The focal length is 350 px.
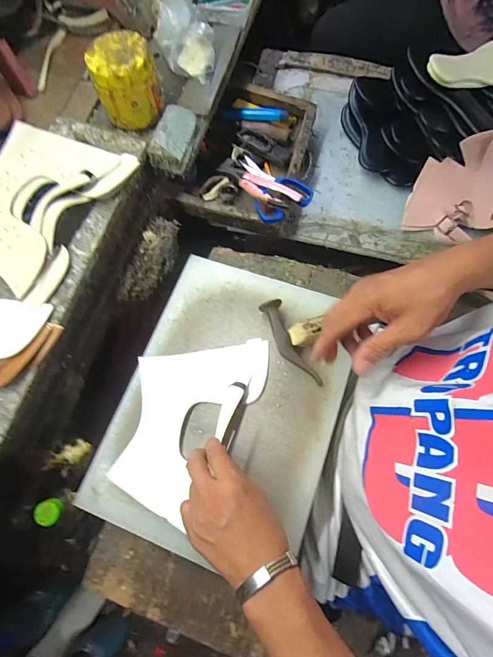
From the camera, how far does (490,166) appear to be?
0.616 meters

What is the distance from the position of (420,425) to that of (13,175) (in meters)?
0.578

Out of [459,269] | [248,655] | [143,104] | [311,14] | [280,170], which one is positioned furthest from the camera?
[311,14]

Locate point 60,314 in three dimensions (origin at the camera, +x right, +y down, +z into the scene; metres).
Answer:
(-0.239, -0.018, 0.444)

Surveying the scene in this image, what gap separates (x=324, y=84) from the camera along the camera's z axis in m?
0.796

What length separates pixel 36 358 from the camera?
0.422 metres

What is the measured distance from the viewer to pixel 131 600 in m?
0.419

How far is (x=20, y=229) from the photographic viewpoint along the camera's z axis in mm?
451

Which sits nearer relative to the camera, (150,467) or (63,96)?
(150,467)

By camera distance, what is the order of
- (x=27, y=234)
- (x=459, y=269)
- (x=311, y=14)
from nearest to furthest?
1. (x=459, y=269)
2. (x=27, y=234)
3. (x=311, y=14)

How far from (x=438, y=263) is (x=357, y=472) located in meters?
0.235

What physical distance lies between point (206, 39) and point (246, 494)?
678 mm

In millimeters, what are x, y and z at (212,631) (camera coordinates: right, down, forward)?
(-40, 354, 404)

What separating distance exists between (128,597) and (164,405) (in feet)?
0.759

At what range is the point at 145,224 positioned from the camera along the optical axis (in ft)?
1.855

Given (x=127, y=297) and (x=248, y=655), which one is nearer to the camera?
(x=248, y=655)

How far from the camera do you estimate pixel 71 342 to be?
48.5 centimetres

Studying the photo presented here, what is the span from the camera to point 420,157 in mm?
653

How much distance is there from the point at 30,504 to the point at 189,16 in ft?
2.506

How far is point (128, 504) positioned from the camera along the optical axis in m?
0.435

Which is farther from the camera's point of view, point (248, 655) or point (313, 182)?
point (313, 182)

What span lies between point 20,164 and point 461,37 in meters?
0.996

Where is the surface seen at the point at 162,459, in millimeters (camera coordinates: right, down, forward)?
(-107, 168, 441)
